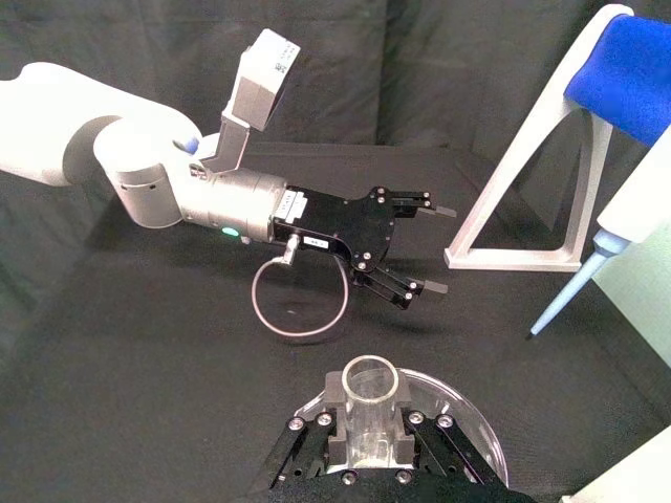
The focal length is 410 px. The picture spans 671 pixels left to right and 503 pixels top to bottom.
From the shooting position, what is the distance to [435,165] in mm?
717

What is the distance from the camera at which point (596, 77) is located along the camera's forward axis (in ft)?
1.109

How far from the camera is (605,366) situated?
38.9cm

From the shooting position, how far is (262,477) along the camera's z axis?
0.116m

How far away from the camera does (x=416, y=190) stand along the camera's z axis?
2.099 feet

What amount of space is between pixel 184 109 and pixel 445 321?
22.72 inches

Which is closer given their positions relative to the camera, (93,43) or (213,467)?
(213,467)

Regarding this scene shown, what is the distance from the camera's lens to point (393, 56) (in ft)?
2.265

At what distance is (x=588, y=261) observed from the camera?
28.5 centimetres

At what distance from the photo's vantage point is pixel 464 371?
375 mm

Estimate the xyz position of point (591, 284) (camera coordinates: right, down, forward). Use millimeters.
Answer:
(302, 38, 481)

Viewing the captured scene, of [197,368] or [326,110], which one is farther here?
[326,110]

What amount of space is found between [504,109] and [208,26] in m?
0.519

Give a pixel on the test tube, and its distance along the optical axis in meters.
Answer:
[370, 378], 0.150 meters

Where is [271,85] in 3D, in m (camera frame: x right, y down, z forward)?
(-0.035, -0.091, 0.225)

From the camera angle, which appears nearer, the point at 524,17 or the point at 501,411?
the point at 501,411

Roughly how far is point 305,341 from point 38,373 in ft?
0.736

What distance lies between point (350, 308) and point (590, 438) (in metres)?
0.232
